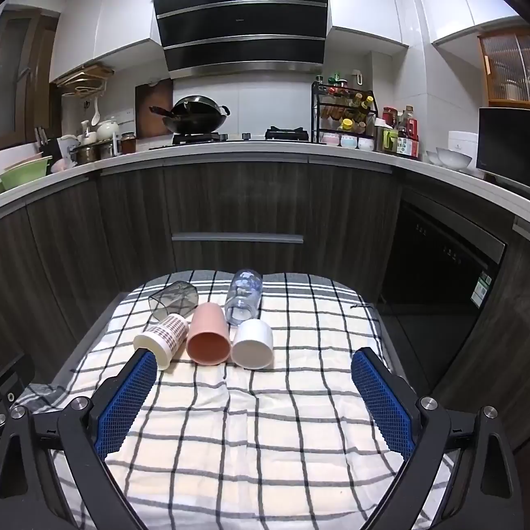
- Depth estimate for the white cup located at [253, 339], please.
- 37.7 cm
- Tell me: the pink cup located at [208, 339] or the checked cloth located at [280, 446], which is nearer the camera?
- the checked cloth
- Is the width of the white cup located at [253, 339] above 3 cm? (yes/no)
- yes
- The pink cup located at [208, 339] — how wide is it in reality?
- 6.5 cm
